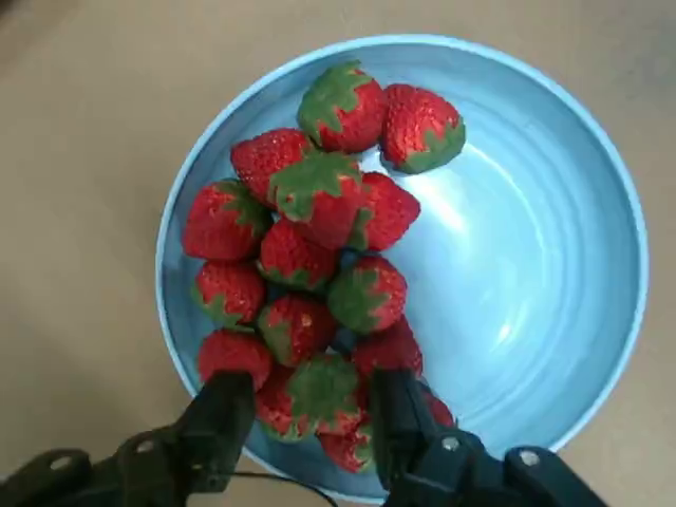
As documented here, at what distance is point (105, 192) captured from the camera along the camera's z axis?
0.614 feet

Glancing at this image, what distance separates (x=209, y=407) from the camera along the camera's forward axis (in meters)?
0.114

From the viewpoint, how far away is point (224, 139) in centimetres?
16.0

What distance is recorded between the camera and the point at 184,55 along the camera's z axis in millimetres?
173

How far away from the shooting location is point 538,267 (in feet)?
0.601

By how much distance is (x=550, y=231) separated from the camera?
17.8cm

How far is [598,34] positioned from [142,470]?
0.216 meters

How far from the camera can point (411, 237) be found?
183mm

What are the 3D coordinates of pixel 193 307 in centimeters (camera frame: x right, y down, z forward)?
(-6.5, 2.2, 18.1)

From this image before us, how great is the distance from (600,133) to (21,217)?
0.250 meters

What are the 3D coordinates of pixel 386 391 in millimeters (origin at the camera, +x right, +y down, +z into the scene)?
(14, 40, 123)

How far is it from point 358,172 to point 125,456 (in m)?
0.099

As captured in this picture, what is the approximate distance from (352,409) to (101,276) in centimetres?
13.6

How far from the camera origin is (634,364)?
0.196m

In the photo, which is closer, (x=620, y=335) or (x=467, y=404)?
(x=620, y=335)

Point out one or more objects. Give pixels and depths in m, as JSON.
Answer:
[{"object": "blue bowl", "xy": [549, 265], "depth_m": 0.182}]

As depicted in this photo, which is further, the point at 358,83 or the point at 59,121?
the point at 59,121
